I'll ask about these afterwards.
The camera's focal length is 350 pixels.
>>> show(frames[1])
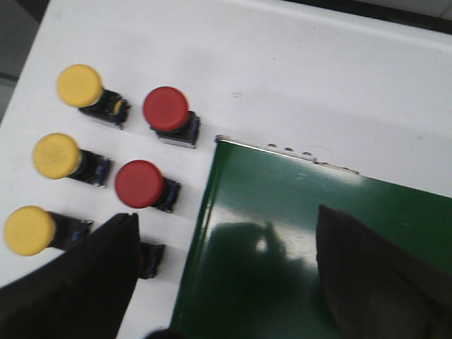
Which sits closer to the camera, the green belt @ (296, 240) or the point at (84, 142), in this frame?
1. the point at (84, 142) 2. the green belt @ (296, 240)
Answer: 2.
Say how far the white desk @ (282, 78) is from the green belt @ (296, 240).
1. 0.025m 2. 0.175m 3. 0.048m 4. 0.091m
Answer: 2.
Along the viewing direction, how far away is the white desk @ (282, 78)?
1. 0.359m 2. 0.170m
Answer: 1.
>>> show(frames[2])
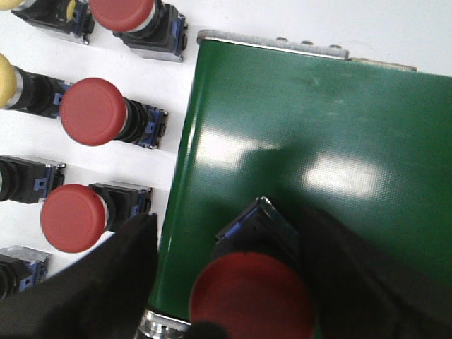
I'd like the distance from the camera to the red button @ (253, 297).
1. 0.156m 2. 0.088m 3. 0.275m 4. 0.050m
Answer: 2.
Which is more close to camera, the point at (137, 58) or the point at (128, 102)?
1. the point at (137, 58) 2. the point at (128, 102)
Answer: 2.
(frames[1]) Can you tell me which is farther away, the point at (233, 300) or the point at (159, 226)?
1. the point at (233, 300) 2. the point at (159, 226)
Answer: 2.
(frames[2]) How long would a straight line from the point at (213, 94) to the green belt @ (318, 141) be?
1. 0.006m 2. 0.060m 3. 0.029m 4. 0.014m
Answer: 2.
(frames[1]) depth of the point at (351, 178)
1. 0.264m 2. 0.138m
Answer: 1.
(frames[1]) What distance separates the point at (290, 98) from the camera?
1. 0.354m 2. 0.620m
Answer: 1.
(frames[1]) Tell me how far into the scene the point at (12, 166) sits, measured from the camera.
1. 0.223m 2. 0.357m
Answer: 2.
